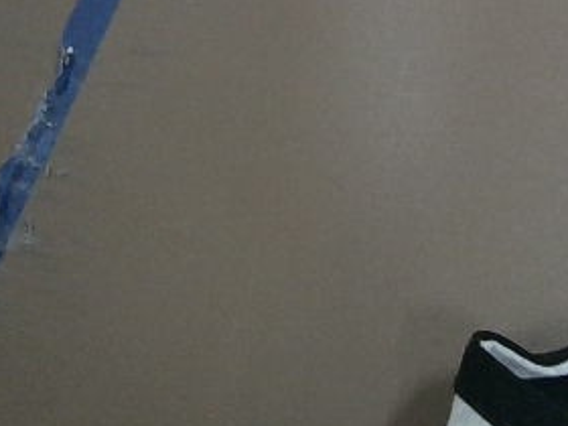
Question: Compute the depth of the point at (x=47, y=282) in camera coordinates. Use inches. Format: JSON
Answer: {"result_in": 8.9}

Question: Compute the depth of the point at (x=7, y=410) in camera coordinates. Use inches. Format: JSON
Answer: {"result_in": 8.3}

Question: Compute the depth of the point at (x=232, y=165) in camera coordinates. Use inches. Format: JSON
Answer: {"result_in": 9.5}

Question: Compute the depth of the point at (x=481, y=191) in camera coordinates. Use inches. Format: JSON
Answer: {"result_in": 9.7}

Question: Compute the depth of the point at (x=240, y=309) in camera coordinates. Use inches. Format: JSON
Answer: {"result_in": 8.9}

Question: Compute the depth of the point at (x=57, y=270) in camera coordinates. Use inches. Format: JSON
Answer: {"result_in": 8.9}

